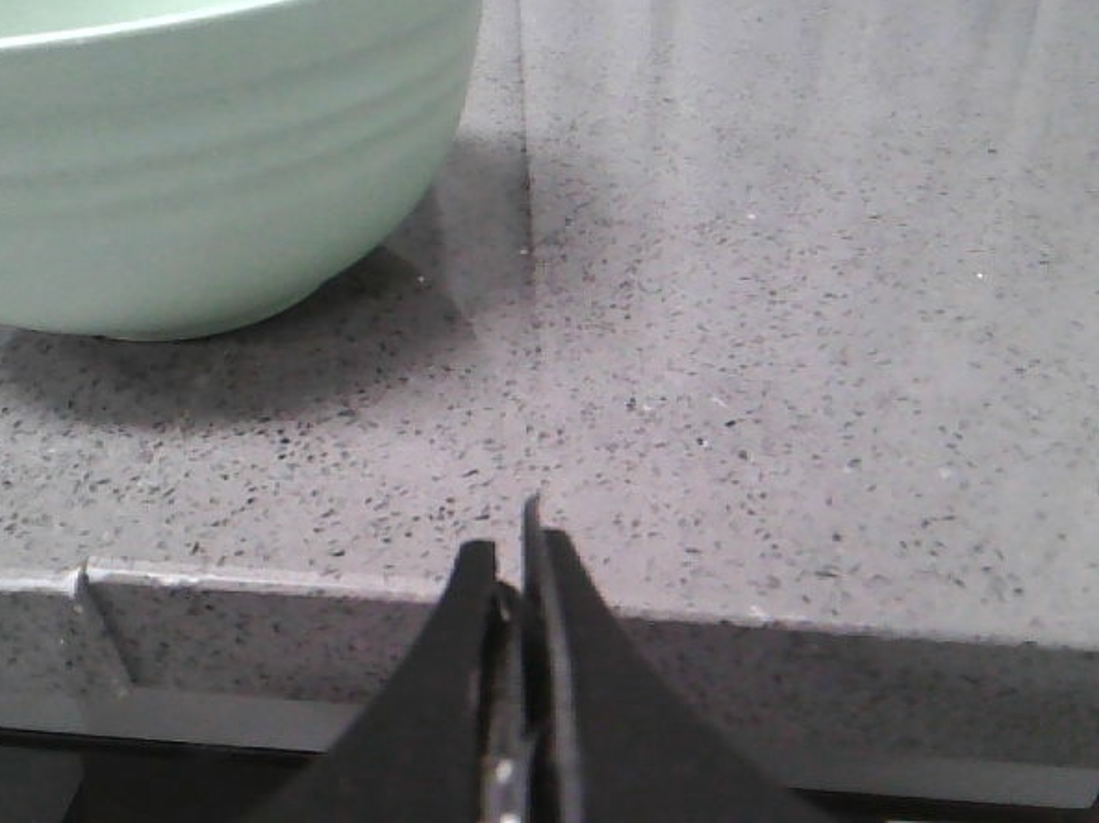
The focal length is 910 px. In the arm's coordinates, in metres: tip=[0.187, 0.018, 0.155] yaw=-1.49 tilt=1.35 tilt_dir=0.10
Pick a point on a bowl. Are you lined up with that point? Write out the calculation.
Bowl: pixel (175, 126)
Spot straight below the gripper: (547, 815)
Error right in the image ≈ -0.063 m
Error up in the image ≈ 0.091 m
Image right, in the arm's axes = (cos(yaw), sin(yaw)) = (cos(-1.49), sin(-1.49)) = (0.081, -0.997)
Image up, in the arm's axes = (-sin(yaw), cos(yaw)) = (0.997, 0.081)
Move = error right × image right + error up × image up = -0.063 × (0.081, -0.997) + 0.091 × (0.997, 0.081) = (0.086, 0.070) m
Goal = tip + move = (0.187, 0.018) + (0.086, 0.070) = (0.273, 0.088) m
Distance to move = √(0.086² + 0.070²) = 0.111 m
Lined up (within 0.02 m)? 0.111 ≥ 0.02, so no
